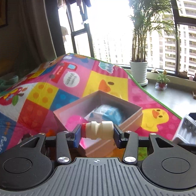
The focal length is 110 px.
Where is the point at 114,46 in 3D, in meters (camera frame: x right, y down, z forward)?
(0.375, -1.178, 2.353)

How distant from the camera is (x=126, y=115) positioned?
345 millimetres

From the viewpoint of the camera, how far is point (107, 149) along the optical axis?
0.810 ft

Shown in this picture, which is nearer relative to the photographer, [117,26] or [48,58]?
[48,58]

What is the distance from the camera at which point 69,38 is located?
9.820ft

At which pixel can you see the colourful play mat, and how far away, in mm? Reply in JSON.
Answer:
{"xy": [111, 81], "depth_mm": 573}

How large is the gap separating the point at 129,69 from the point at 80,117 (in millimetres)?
2102

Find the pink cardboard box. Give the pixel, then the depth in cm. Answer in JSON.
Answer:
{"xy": [132, 119], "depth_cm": 27.9}

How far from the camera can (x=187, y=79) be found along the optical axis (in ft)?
4.740

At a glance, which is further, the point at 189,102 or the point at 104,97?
the point at 189,102

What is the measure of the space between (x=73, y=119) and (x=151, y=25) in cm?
185.4

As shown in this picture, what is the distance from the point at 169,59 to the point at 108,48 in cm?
142.0

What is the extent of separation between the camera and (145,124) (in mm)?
333

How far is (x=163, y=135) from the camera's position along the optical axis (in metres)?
0.278

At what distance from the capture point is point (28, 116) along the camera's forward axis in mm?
357

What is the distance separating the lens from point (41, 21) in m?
0.565

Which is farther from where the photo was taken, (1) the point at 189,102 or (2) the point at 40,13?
(1) the point at 189,102

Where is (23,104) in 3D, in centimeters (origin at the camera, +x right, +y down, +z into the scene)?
(-28.0, 2.3, 35.7)

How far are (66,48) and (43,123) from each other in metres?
3.392
